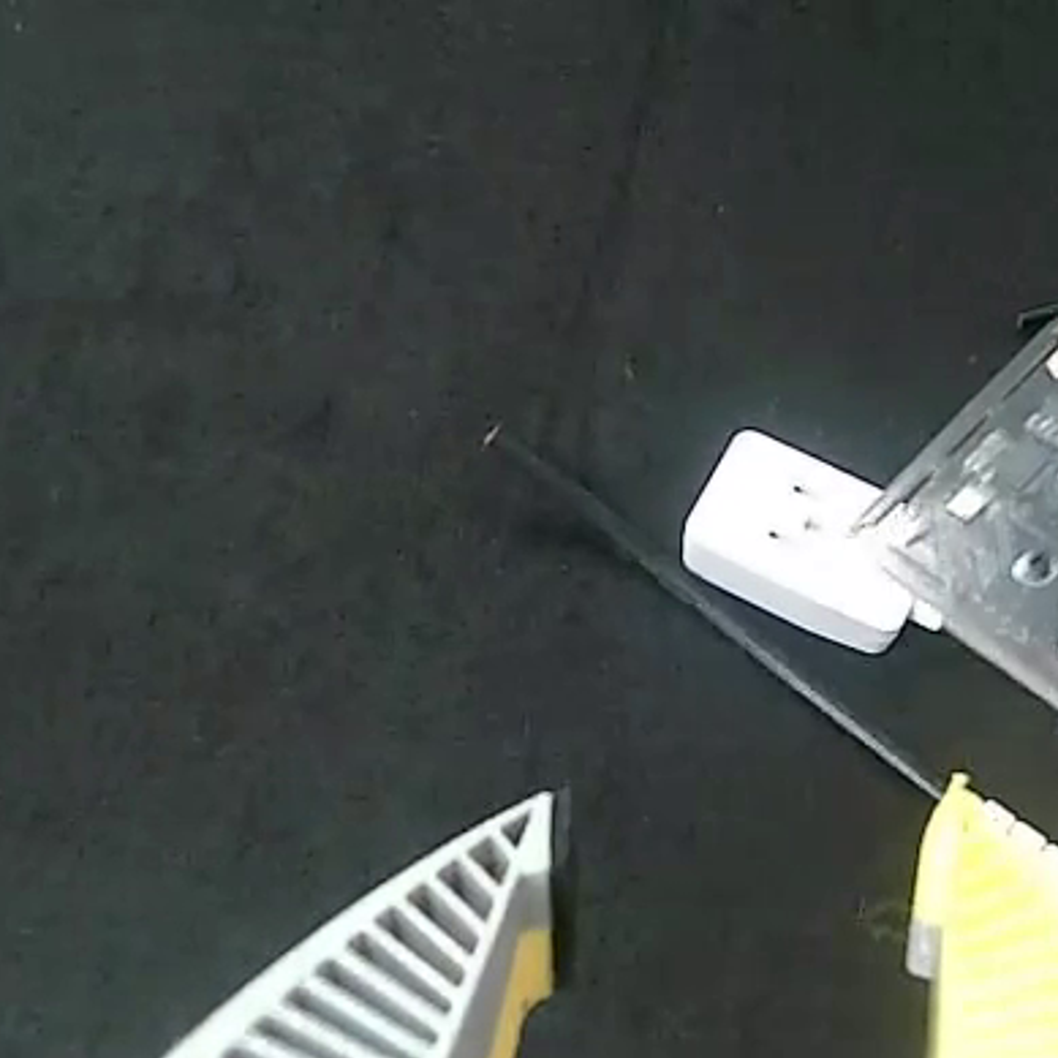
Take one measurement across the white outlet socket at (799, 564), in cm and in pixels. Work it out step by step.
Real size ≈ 3.4 cm
Endpoints: (775, 617), (843, 472)
Size in pixels = √((843 - 775)² + (617 - 472)²) = 160 px
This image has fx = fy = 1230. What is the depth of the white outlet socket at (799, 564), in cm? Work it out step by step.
Depth = focal length × real size / size in pixels = 1230 × 3.4 / 160 = 26.1 cm
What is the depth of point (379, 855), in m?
0.251
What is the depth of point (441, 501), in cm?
27.8
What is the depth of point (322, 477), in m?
0.280
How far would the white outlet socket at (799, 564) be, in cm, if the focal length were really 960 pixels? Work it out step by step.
Depth = focal length × real size / size in pixels = 960 × 3.4 / 160 = 20.4 cm
